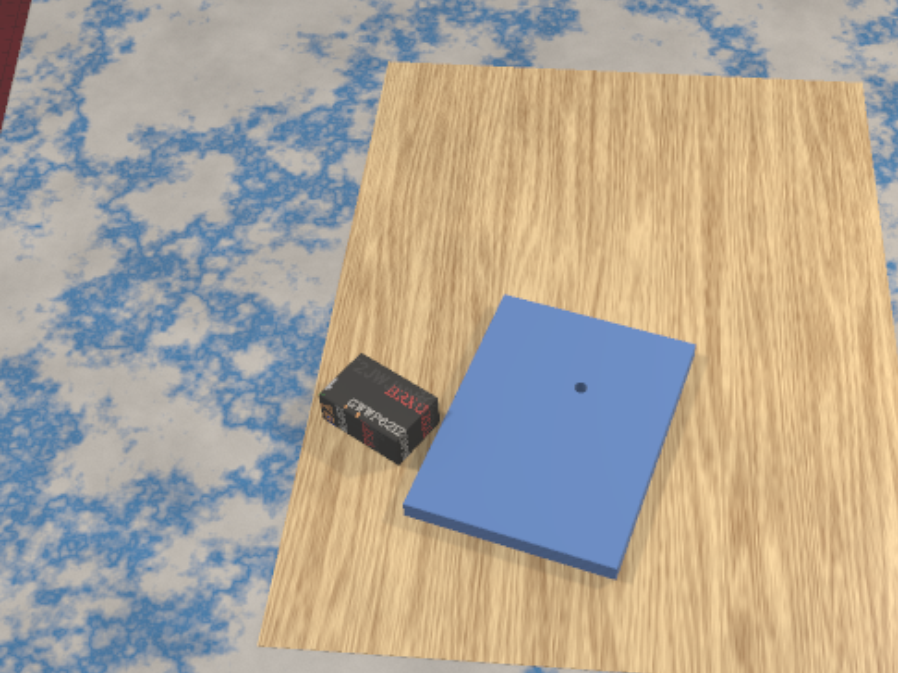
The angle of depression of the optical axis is 50°.
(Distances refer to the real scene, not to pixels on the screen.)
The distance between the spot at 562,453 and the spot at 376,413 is 0.11m.
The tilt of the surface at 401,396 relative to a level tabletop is 0°.
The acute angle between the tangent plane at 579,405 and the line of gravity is 90°.
